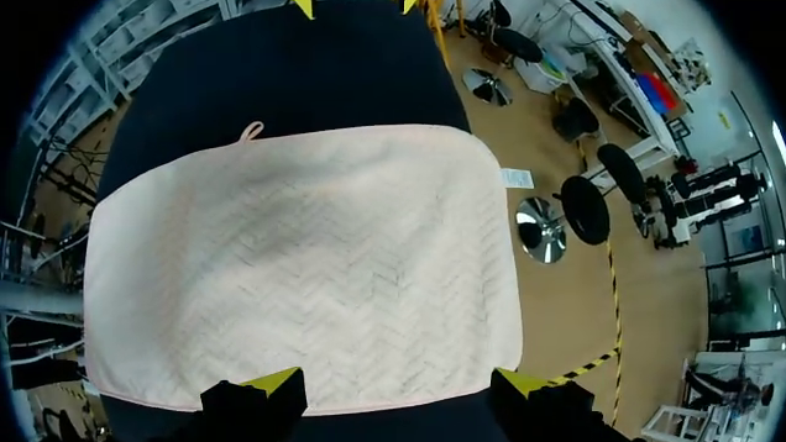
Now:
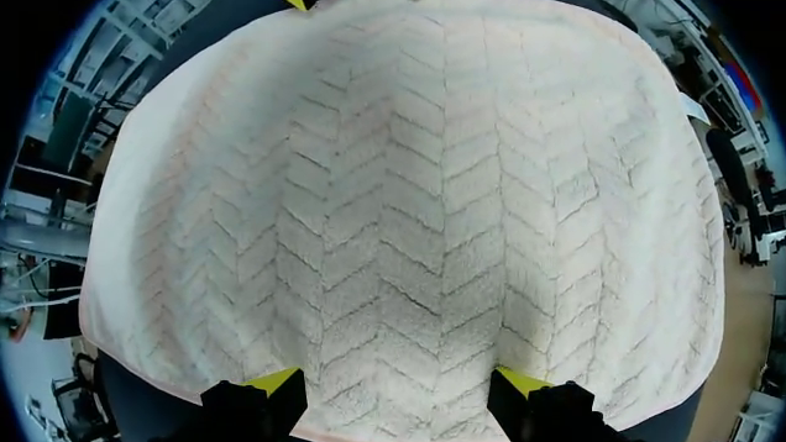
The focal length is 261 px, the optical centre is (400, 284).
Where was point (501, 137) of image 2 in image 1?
[328, 276]
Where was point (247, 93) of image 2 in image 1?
[200, 234]
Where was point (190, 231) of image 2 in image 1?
[186, 323]
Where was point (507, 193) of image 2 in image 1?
[330, 305]
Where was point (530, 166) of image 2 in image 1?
[342, 289]
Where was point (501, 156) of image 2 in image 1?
[328, 286]
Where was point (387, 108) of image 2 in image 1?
[277, 263]
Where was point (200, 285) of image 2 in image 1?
[200, 353]
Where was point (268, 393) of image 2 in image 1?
on the gripper
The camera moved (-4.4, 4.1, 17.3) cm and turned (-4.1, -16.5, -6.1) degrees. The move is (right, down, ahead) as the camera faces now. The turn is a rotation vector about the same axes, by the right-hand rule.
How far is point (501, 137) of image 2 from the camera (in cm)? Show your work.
Same point in image 1: (328, 276)
Lens distortion: too large to triangulate
Estimated depth ≈ 10.8 cm
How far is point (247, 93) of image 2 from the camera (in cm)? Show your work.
Same point in image 1: (200, 234)
Lens distortion: too large to triangulate
Estimated depth ≈ 13.1 cm
